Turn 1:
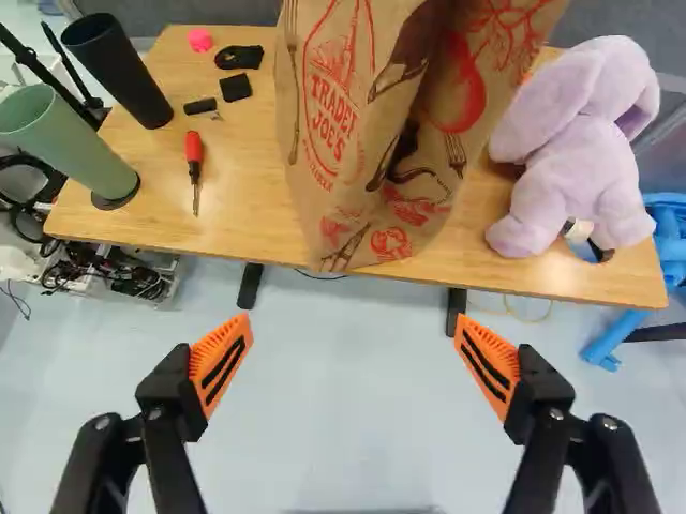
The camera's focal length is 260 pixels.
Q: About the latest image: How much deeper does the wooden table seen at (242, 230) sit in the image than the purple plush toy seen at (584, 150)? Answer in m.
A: 0.108 metres
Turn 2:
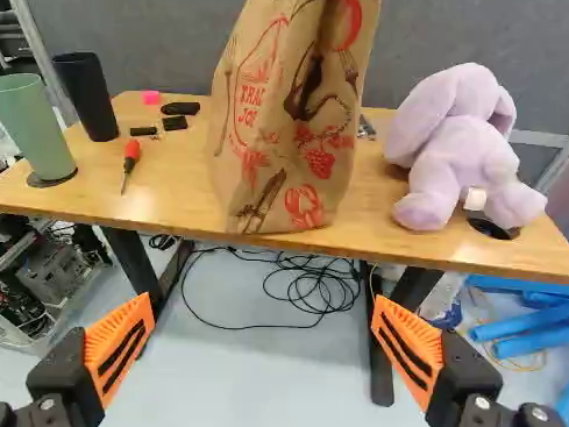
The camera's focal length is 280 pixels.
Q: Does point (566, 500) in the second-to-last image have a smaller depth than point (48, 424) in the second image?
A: no
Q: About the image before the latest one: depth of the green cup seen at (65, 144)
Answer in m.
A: 0.342 metres
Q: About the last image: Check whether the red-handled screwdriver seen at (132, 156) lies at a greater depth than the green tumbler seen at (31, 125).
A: yes
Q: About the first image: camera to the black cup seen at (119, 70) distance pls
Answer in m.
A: 0.409 metres
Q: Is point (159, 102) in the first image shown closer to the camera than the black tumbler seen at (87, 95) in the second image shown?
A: yes
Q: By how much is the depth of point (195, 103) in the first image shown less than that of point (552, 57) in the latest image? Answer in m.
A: 0.317 metres
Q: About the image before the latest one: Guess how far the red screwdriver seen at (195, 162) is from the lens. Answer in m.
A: 0.465 metres
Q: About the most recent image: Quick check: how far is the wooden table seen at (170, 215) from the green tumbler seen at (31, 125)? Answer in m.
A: 0.286 metres
